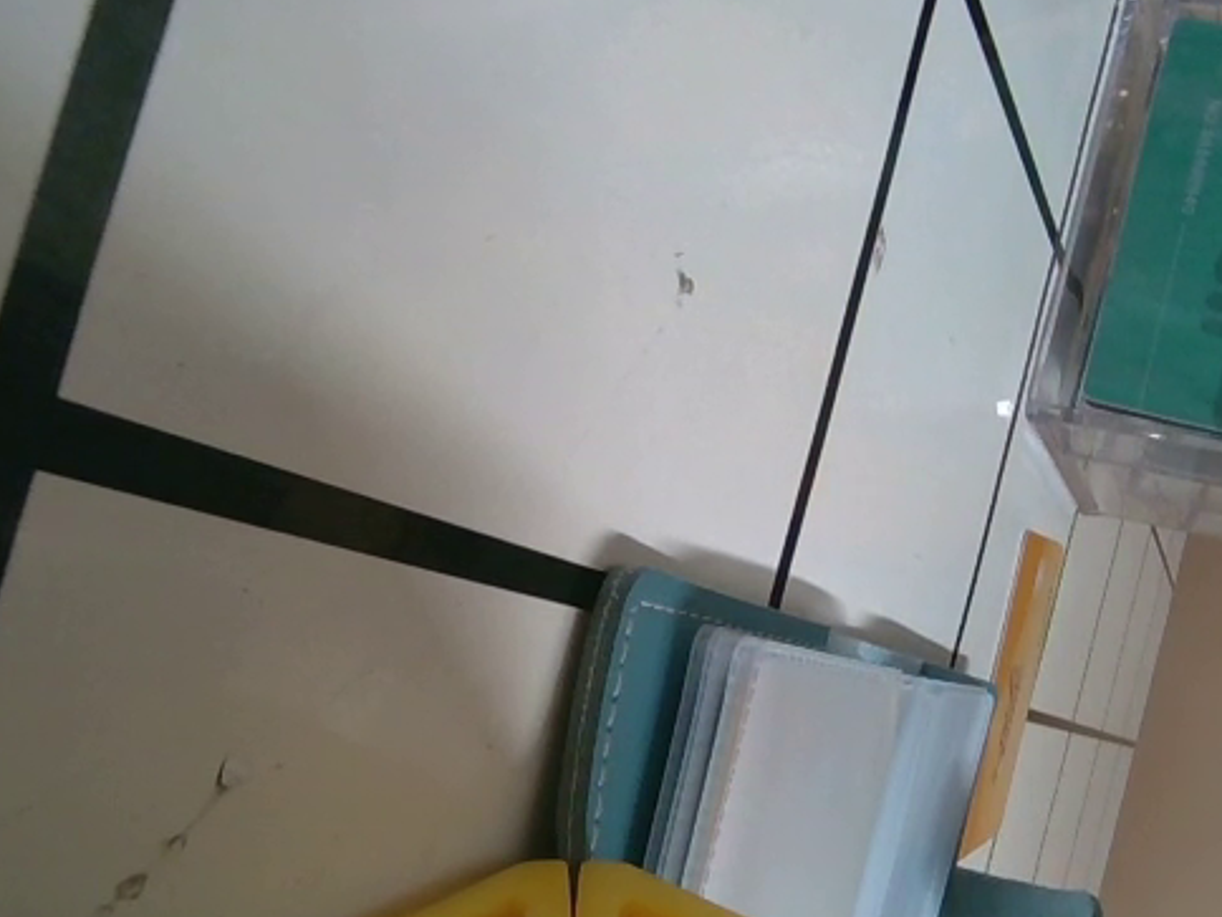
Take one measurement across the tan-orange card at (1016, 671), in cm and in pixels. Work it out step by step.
True size ≈ 8.5 cm
Edge pixels: (977, 847), (1046, 539)
Apparent size = √((1046 - 977)² + (847 - 539)²) = 316 px
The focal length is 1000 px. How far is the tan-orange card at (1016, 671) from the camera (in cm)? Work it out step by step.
Distance = focal length · true size / apparent size = 1000 · 8.5 / 316 = 26.9 cm
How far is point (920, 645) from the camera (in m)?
0.190
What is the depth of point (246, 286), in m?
0.060
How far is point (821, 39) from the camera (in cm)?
11.2
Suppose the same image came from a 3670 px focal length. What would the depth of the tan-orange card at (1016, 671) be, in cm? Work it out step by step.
Distance = focal length · true size / apparent size = 3670 · 8.5 / 316 = 98.7 cm
